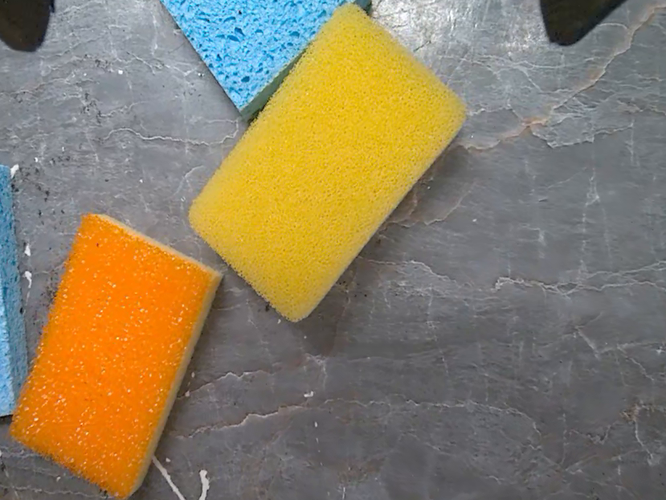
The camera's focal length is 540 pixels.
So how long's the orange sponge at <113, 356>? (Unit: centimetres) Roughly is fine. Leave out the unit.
11

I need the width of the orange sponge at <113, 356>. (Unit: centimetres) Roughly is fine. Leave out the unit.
7

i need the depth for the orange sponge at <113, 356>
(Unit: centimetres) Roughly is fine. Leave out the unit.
26

